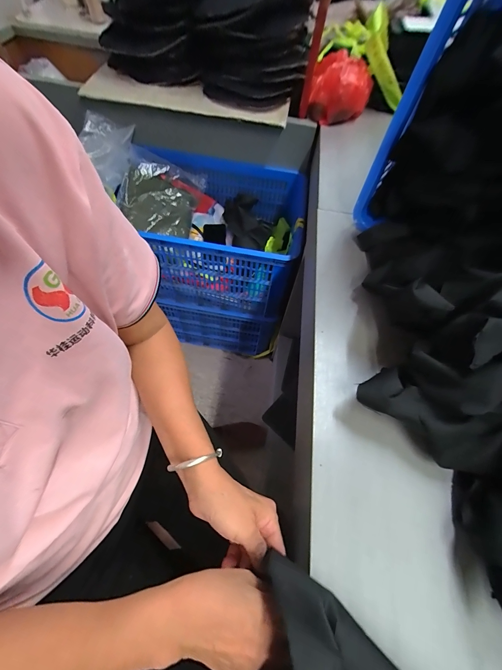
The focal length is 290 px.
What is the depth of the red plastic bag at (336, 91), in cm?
85.2
